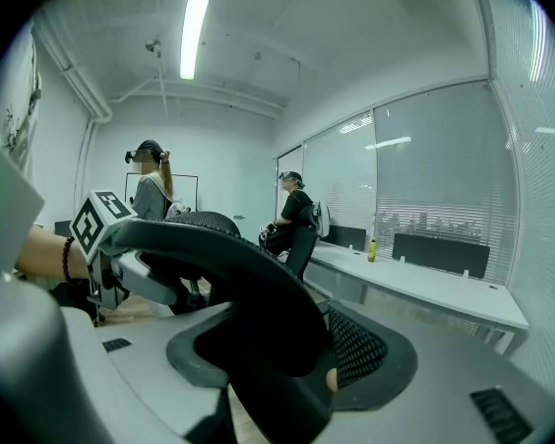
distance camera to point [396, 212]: 45.0 in
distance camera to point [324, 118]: 76.5 in
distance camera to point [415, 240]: 37.7 in
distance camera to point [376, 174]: 51.8 in
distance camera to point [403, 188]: 42.2 in
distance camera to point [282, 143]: 116.8 in
